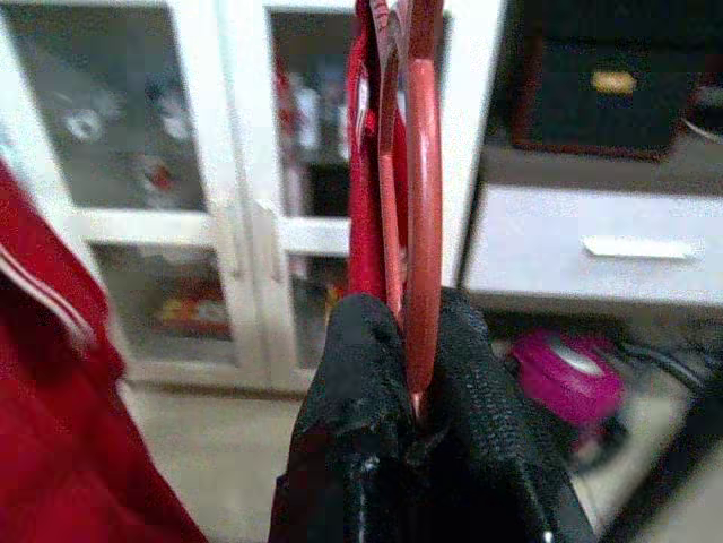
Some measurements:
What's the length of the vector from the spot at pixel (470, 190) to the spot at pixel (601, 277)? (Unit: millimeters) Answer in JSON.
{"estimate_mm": 272}
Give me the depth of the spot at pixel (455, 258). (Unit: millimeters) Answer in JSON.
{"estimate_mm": 738}
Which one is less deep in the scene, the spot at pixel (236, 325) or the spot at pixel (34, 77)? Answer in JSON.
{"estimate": "spot at pixel (34, 77)"}
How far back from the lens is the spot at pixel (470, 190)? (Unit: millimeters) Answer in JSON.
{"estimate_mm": 678}
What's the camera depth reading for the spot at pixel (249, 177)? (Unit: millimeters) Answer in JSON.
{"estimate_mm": 714}
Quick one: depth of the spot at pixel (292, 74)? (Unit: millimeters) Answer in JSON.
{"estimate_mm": 654}
